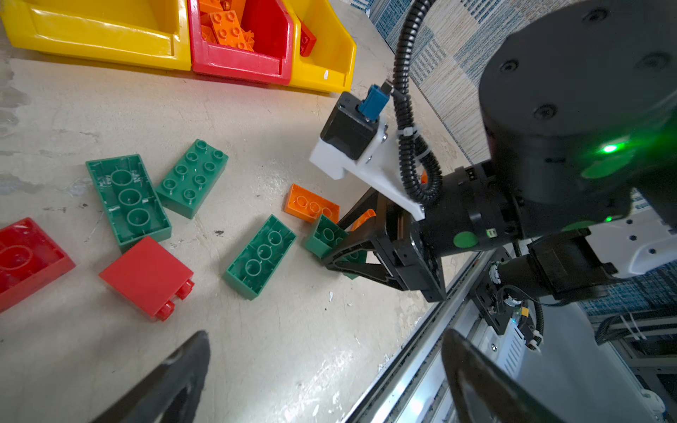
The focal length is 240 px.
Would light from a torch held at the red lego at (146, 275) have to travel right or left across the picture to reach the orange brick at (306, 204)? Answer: Right
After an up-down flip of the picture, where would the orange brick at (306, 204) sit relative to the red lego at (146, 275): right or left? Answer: Right
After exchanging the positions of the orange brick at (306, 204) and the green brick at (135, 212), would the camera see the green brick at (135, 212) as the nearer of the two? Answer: No
